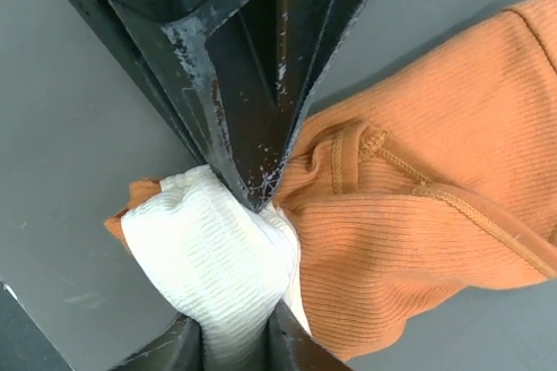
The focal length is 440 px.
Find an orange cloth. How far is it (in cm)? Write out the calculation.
Location: (457, 175)
Opposite edges: (400, 71), (500, 289)
Apparent size = sqrt((500 - 400)**2 + (289 - 71)**2) = 240 px
Physical size ~ 8.7 cm
Distance = focal length * physical size / apparent size = 440 * 8.7 / 240 = 15.9 cm
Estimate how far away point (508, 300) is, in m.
0.185
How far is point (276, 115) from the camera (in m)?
0.115
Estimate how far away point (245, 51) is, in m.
0.094
